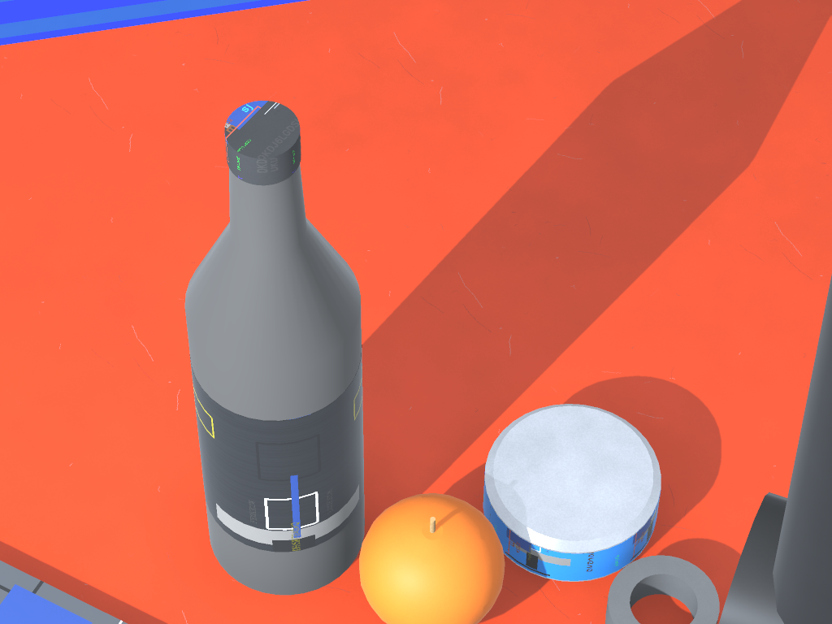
please estimate depth for the can located at [572, 491]
[meters]
1.27 metres
what is distance of pixel [638, 573] to the camera
[meters]
1.27 metres
Estimate the true distance between the can located at [572, 491] and the bottle located at [277, 373]. [meters]
0.21 metres
Kindly provide the distance between pixel [368, 547] and pixel [565, 465]. [meters]
0.11 metres
Compute the depth of pixel [368, 547] in camera coordinates. [meters]
1.24 metres
How far is it from pixel [324, 558] over to pixel [250, 516]? [meters]
0.05 metres
